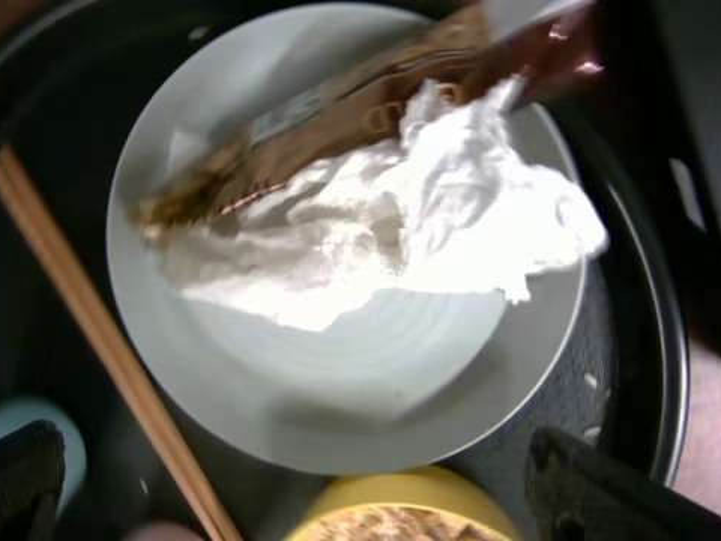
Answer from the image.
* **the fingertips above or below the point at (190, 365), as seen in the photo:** below
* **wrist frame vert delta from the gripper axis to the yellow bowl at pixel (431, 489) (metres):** down by 0.09
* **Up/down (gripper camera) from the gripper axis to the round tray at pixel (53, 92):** up
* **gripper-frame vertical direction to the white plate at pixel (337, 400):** down
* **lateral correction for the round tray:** left
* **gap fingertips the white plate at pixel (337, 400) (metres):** 0.13
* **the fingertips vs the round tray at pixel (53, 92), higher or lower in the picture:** lower
